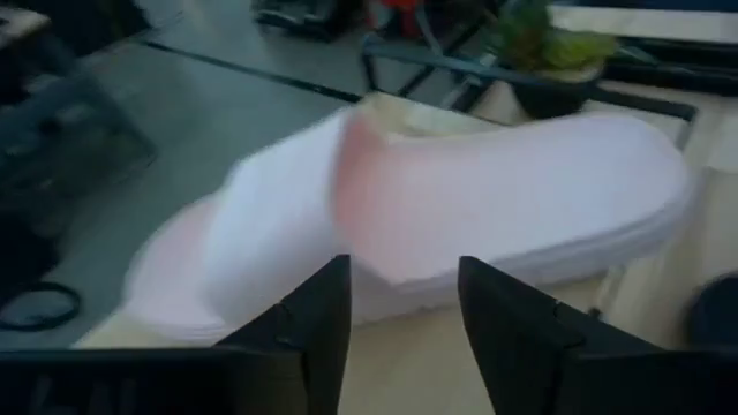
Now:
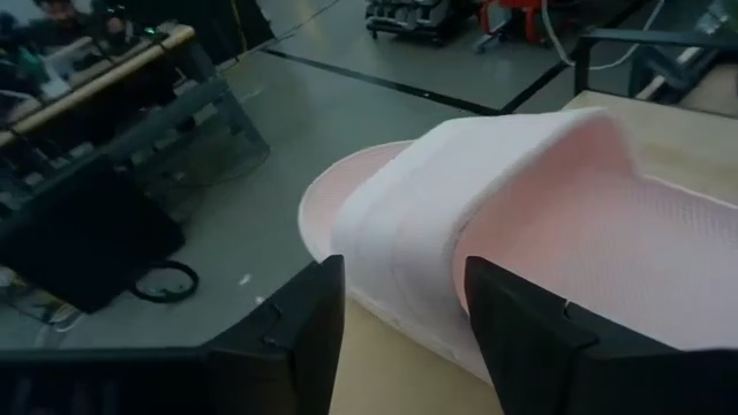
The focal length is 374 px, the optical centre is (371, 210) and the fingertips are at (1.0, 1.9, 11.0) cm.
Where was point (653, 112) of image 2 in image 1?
[408, 104]
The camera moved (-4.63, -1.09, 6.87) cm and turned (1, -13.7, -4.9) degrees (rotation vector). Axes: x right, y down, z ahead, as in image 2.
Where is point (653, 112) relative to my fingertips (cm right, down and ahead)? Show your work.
In image 1: (408, 104)
Lens distortion: small
Corrected for the turn = (408, 104) rotated by (-1, 13.7, 4.9) degrees = (511, 113)
Shift in x = 511 - 653 = -142 px
Pixels from centre = 511 - 371 = 140 px
Depth = (focal length * move right - pixels from centre * move ahead) / shift = (374 * (-4.63) - 140 * 6.87) / (-142) = (-1731.62 - 961.8) / (-142) = -2693.42 / (-142) = 19.0 cm
Right of the camera: about 14.5 cm
Down from the camera: about -5.0 cm
Offset = (right, down, depth) - fingertips = (14.5, -5.0, 19.0) - (1.0, 1.9, 11.0) = (13.5, -6.9, 8.0) cm
Between the fingers? no
